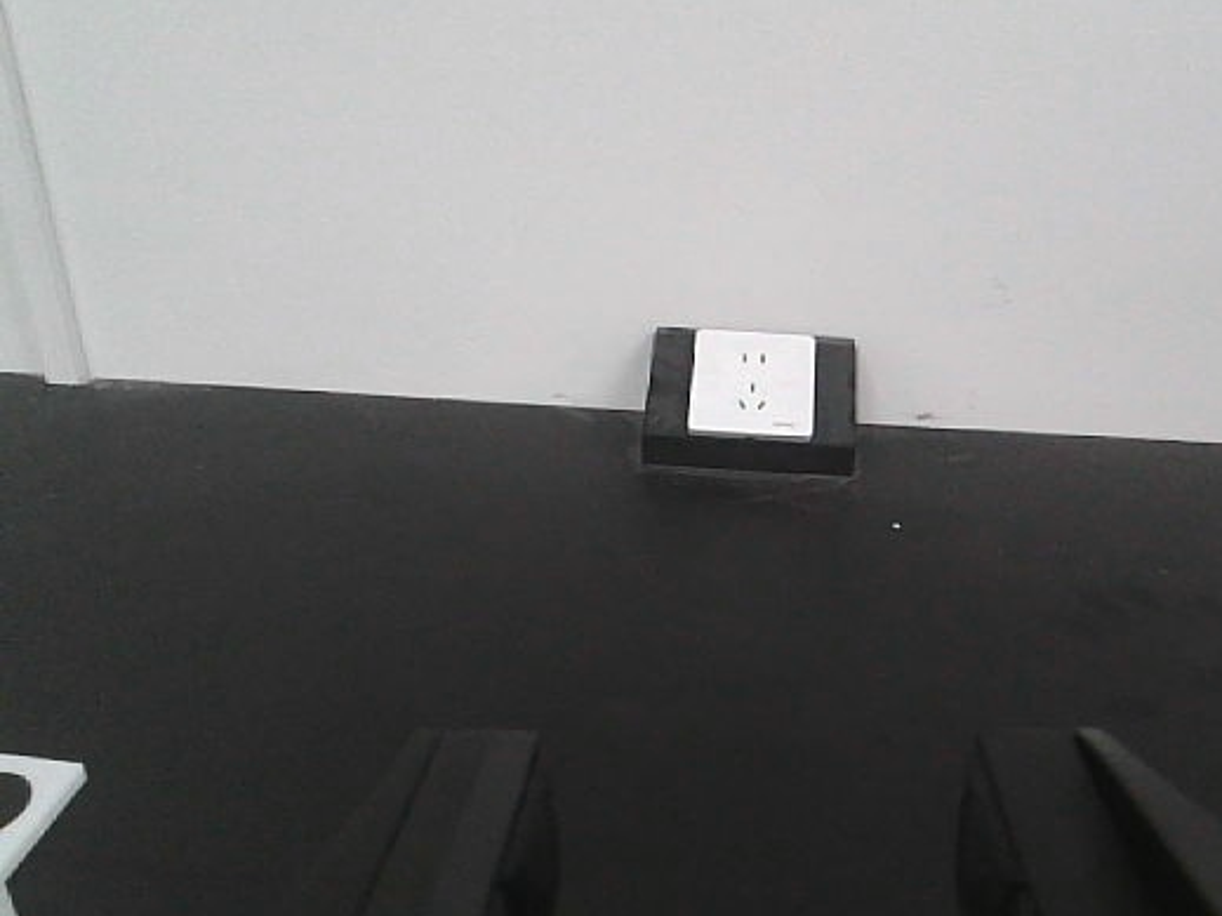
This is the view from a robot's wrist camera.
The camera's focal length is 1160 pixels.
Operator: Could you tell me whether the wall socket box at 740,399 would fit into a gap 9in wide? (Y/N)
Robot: Y
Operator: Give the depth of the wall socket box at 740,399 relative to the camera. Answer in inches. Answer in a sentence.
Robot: Measured from the camera, the wall socket box at 740,399 is 31.6in away.
